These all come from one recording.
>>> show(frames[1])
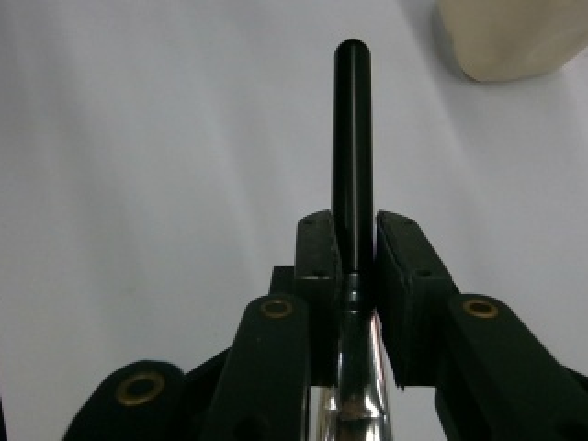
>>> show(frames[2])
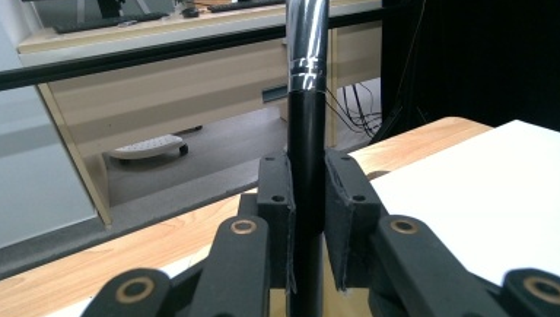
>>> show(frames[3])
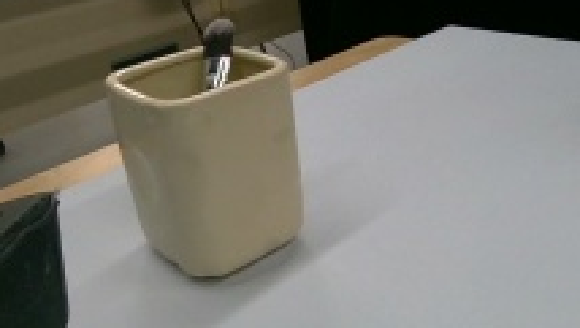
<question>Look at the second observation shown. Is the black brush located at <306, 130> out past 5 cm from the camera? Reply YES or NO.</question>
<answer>YES.</answer>
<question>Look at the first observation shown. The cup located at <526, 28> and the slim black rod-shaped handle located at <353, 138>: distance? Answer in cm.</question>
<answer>17.3 cm or so.</answer>
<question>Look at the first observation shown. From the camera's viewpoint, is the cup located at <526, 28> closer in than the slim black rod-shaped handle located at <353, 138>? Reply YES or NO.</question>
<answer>NO.</answer>
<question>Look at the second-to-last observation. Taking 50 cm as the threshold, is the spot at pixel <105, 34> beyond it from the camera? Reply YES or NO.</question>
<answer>YES.</answer>
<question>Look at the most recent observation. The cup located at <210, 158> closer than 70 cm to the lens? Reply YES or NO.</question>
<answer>YES.</answer>
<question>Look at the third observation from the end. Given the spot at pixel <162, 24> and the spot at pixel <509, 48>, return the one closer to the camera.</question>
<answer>Closer: the spot at pixel <509, 48></answer>
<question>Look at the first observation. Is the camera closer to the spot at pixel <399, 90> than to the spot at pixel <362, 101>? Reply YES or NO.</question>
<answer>NO.</answer>
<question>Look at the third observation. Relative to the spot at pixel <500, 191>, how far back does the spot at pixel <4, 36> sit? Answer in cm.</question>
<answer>Approximately 99.4 cm.</answer>
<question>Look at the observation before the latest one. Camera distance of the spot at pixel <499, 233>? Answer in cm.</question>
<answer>Estimated at 29.5 cm.</answer>
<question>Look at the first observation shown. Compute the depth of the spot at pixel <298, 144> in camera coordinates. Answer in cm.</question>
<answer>It's 24.6 cm away.</answer>
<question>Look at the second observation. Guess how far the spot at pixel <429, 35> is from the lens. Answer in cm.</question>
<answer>Maybe 124.6 cm.</answer>
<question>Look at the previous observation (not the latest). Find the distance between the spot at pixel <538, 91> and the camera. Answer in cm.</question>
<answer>It's about 103.2 cm away.</answer>
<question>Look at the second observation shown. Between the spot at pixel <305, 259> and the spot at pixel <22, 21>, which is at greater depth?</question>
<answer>The spot at pixel <22, 21> lies farther out.</answer>
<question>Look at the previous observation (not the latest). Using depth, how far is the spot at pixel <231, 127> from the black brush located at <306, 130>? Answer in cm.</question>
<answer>Around 209.9 cm, point to point.</answer>
